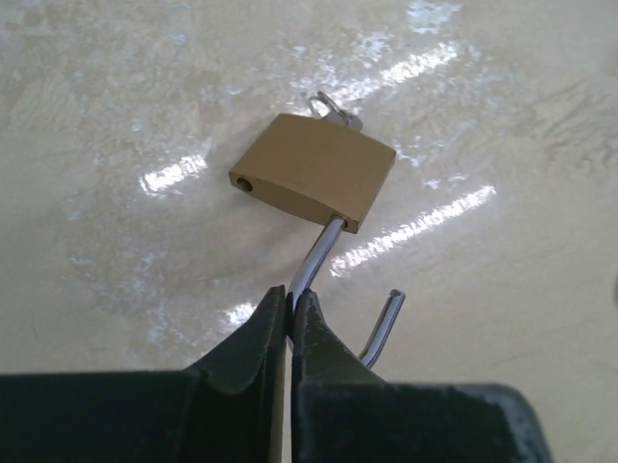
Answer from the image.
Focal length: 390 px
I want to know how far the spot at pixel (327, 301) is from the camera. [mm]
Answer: 239mm
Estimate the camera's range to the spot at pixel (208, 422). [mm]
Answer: 42mm
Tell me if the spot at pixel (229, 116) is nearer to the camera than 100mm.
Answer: nope
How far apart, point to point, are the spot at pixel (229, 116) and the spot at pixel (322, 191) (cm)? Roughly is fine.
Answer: 8cm
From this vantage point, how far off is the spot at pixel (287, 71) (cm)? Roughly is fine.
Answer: 21cm
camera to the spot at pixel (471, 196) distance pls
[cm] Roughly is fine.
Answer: 24cm
